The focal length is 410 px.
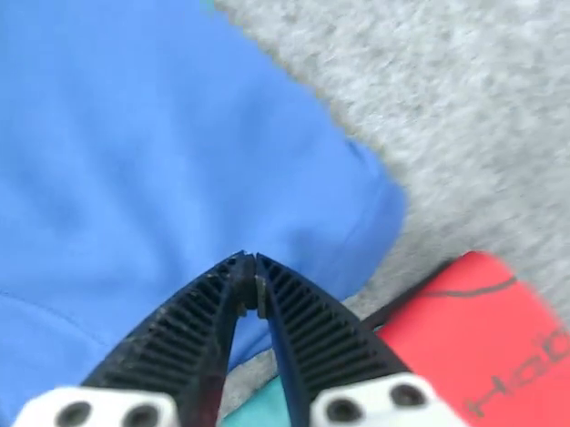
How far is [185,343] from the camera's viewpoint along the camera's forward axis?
9.2 centimetres

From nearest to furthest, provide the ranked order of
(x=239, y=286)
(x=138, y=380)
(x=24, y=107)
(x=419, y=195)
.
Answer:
(x=138, y=380), (x=239, y=286), (x=24, y=107), (x=419, y=195)

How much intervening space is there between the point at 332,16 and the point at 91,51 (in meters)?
0.08

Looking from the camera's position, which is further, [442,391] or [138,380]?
[442,391]

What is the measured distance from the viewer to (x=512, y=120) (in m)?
0.16

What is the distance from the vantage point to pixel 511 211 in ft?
0.58

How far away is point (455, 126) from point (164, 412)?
14.2 centimetres

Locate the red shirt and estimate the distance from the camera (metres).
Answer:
(468,360), 0.156 metres

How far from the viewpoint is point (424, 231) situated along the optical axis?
0.18 meters

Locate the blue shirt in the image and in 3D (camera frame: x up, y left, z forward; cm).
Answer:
[132,150], at (2.3, 5.7, 15.3)

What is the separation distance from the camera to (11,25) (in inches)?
5.31

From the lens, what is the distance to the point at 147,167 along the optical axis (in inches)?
6.14

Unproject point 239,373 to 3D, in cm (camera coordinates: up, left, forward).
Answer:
(-7.6, 2.2, 19.7)

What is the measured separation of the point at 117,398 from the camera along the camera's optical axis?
7.4 centimetres

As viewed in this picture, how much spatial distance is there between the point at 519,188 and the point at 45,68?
18.7 cm

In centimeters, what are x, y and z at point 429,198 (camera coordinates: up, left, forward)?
(0.6, -5.9, 17.1)

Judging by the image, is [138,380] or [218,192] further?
[218,192]

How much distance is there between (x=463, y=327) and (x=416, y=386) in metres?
0.09

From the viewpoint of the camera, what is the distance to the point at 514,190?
0.17m
